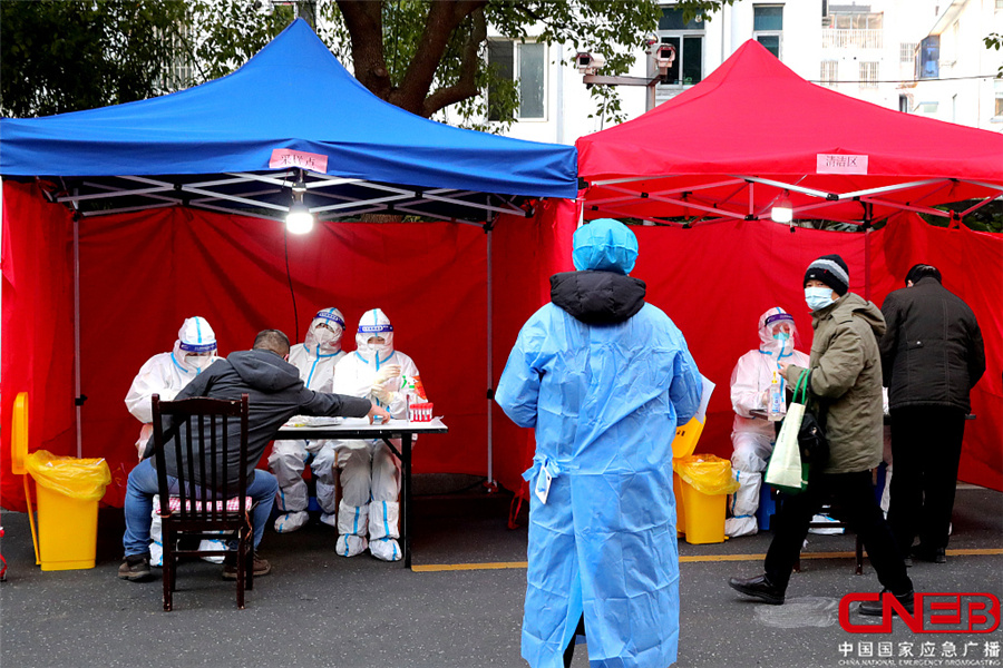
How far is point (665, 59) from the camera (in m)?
8.578
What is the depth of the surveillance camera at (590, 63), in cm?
861.7
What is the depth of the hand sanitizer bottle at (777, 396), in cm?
548.0
